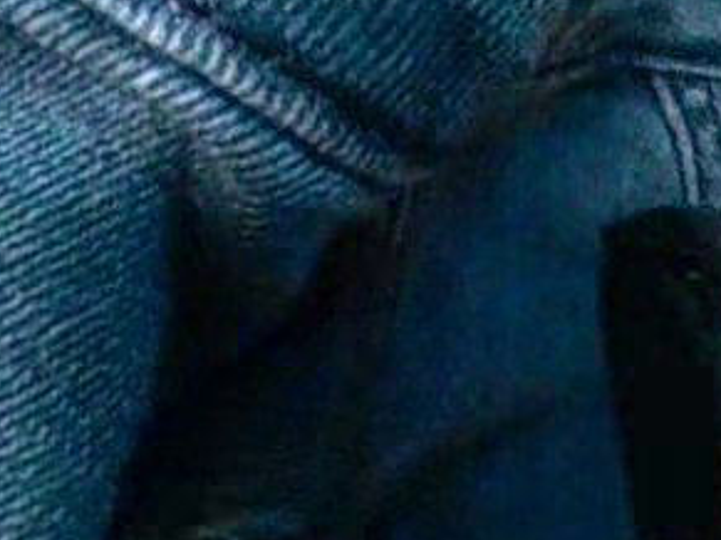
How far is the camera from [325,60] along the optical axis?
6.0 centimetres

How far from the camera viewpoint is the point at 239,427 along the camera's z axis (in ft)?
0.224

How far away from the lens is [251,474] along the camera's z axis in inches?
2.55

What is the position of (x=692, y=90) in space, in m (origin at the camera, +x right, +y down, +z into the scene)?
(0.041, -0.022, 0.122)

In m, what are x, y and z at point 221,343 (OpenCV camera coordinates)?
(-0.009, 0.005, 0.070)

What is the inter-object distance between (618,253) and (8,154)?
0.054 metres

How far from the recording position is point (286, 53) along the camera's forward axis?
0.060m

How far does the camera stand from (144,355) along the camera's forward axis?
0.209 ft

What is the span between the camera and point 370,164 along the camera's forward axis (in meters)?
0.065

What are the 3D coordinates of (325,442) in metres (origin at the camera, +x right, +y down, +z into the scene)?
(-0.002, 0.011, 0.068)

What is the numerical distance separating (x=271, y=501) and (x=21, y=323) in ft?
0.061

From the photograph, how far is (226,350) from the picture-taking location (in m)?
0.071

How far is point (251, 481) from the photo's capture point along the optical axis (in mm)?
64

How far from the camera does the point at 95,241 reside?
0.200ft
